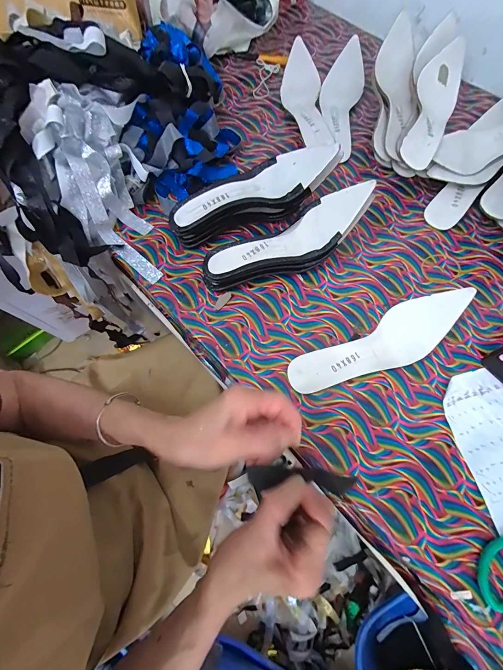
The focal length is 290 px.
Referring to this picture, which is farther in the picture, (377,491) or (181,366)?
(181,366)

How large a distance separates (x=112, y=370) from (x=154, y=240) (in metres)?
0.238

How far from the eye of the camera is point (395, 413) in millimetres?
387

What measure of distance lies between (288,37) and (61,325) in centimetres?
108.5

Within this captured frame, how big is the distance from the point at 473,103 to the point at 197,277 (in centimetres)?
66.5

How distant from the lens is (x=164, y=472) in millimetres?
435

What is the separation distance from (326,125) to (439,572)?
2.296ft

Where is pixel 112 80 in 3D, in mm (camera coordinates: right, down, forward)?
(-220, -401, 463)

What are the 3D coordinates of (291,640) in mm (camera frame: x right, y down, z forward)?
(116, 880, 843)

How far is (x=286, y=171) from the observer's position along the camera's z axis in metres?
0.445

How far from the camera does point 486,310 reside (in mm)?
436

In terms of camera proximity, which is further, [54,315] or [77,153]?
[54,315]

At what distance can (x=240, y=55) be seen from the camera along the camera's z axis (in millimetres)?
670

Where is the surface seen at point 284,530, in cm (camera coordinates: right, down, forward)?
(2.5, 15.2, 22.8)

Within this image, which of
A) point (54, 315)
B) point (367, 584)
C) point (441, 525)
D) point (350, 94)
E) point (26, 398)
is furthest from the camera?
point (54, 315)

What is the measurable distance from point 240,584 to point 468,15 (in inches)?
38.78

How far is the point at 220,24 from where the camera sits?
1.933ft

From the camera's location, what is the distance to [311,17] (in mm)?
719

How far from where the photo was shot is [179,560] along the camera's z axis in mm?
411

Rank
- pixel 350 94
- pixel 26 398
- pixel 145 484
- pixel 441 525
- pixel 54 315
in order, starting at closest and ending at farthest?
pixel 26 398
pixel 441 525
pixel 145 484
pixel 350 94
pixel 54 315

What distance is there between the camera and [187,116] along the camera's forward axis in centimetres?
49.6

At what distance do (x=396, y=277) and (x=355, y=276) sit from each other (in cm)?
6.3

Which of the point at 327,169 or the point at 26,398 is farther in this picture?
the point at 327,169
